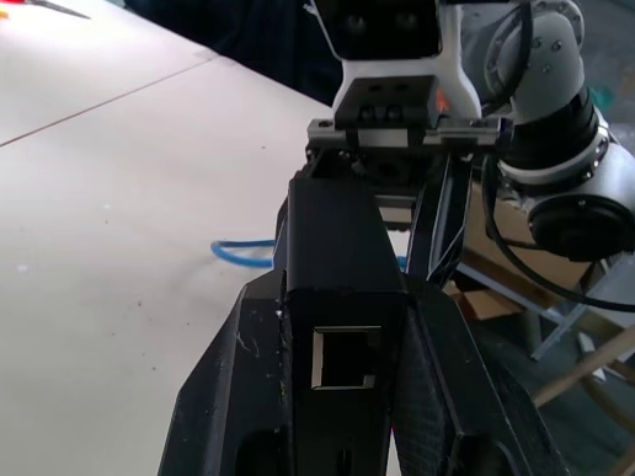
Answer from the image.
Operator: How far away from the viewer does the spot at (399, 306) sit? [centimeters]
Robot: about 8 centimeters
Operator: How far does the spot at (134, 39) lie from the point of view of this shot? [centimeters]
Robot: about 67 centimeters
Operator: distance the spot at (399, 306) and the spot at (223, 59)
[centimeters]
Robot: about 77 centimeters
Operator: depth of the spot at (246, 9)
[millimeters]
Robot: about 822 millimeters
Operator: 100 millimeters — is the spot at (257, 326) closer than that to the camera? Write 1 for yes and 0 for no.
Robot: 1
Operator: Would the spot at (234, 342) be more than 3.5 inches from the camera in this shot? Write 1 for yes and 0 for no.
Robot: 0
